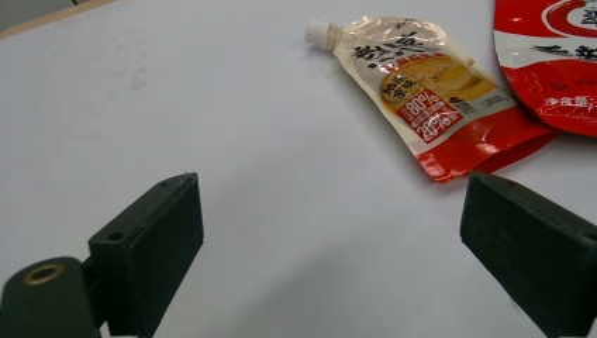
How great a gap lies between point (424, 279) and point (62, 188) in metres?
0.22

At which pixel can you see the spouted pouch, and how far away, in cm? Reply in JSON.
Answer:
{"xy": [423, 90], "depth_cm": 18.2}

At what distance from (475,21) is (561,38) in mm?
60

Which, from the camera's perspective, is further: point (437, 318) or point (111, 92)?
point (111, 92)

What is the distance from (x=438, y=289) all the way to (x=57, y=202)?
0.22 meters

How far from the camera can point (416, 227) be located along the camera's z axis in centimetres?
15.2

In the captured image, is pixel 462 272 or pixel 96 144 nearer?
pixel 462 272

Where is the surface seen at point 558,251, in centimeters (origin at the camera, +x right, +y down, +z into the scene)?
(5.4, 1.7, 6.3)

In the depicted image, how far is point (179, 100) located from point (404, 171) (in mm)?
170

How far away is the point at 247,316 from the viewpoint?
136 mm

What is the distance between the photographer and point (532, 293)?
7.1 centimetres

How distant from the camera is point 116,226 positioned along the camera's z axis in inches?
2.61

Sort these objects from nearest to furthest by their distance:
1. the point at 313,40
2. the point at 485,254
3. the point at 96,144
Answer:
the point at 485,254 → the point at 96,144 → the point at 313,40

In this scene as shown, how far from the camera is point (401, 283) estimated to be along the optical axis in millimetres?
137

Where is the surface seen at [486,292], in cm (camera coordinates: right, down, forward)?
(8.1, 5.3, 13.1)

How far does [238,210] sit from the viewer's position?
0.555 ft

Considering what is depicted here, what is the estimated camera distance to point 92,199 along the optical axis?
0.605 feet

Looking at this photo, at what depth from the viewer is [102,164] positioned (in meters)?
0.20
